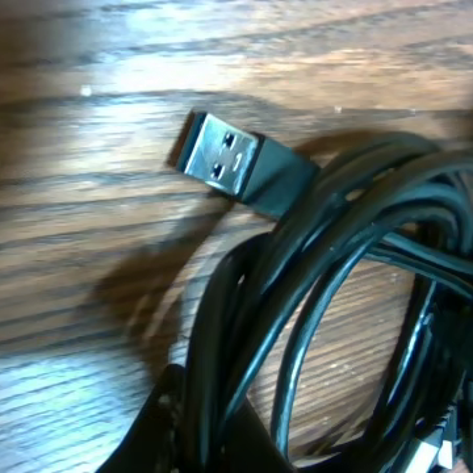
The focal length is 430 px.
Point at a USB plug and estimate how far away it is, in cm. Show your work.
Location: (233, 158)
Endpoints: (227, 196), (259, 134)
Size in the image = sqrt((259 - 227)^2 + (196 - 134)^2) = 70 px
True size ≈ 1.4 cm
Distance = focal length * true size / size in the image = 430 * 1.4 / 70 = 8.6 cm
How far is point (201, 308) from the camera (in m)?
0.085
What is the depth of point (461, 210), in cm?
11.5
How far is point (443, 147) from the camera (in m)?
0.115
